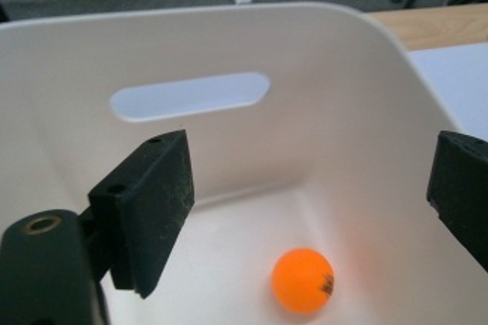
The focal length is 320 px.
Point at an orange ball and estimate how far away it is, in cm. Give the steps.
Position in the image: (303, 278)
Edge pixels: (302, 248), (302, 312)
Size in pixels = 312 - 248 = 64 px
Physical size: about 4.0 cm
Distance from the camera = focal length * physical size / size in pixels = 320 * 4.0 / 64 = 20.0 cm
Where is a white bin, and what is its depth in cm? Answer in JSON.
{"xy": [313, 158], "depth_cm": 24.0}
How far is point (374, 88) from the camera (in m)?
0.161
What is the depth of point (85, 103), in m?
0.153
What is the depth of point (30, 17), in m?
1.269
